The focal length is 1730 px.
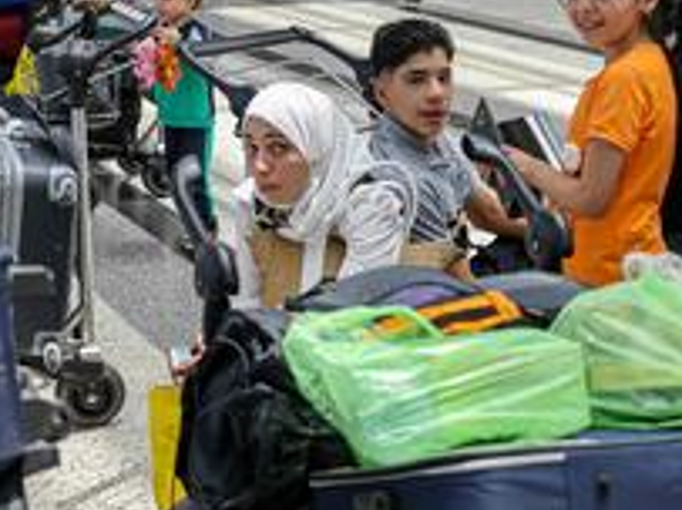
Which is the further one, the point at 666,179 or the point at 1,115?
the point at 1,115

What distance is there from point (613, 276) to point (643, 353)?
1.33 m

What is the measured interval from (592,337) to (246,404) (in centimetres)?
47

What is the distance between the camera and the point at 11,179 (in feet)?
14.1

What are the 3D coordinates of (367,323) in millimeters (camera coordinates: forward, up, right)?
(2288, -91, 36)

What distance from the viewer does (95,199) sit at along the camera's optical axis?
23.4 feet

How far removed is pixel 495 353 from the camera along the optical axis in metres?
2.10

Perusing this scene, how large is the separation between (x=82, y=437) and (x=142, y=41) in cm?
201

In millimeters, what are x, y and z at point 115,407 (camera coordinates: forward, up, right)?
(4435, -388, -570)

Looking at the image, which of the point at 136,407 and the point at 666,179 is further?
the point at 136,407

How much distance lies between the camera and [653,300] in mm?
2188

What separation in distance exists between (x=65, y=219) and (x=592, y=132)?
1.55 meters

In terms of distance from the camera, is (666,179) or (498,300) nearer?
(498,300)

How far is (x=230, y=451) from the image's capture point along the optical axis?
7.70 ft

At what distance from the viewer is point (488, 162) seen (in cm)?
361

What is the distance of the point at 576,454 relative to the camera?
2002 millimetres

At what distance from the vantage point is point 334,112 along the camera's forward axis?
3267 mm

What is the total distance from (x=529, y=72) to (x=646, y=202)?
638cm

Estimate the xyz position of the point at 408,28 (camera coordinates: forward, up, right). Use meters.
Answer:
(3.46, 0.46, 0.14)

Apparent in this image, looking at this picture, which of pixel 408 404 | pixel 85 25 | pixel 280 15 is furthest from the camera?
pixel 280 15

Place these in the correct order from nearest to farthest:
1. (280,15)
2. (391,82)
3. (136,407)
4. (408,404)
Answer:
(408,404) → (391,82) → (136,407) → (280,15)

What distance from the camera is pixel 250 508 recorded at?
2.30 m

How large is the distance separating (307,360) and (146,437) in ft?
7.36
